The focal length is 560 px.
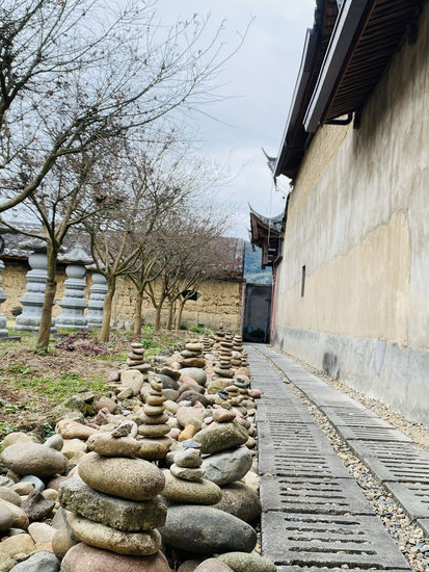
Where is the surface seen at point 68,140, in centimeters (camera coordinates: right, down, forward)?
(-177, -177, 704)

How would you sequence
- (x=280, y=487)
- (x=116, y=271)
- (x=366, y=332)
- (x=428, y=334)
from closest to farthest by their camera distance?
(x=280, y=487), (x=428, y=334), (x=366, y=332), (x=116, y=271)

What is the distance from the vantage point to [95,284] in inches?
689

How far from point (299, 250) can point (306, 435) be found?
1142 cm

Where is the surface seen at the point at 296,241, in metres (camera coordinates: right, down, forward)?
(2.41, -1.29, 16.41)

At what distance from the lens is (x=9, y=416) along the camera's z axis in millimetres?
4395

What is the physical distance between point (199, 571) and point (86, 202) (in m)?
9.13

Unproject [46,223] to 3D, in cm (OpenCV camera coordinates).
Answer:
(-253, -95, 874)

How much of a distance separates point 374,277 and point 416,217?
1.66m

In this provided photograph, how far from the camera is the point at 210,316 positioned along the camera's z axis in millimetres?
26402

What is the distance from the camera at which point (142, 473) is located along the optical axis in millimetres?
1855

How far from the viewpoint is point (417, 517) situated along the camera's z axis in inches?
98.3

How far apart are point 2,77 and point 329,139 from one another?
800cm

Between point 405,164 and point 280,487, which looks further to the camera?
point 405,164

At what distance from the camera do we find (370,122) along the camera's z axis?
7.49 metres

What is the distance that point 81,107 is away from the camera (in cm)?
626

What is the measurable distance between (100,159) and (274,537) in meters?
7.08

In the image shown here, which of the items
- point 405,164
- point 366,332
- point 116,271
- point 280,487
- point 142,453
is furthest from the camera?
point 116,271

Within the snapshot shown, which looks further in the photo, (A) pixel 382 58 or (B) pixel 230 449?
(A) pixel 382 58

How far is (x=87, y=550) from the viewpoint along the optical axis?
1.83m

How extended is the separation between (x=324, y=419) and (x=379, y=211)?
291cm

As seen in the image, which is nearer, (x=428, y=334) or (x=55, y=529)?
(x=55, y=529)

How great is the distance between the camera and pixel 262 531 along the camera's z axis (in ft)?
7.96
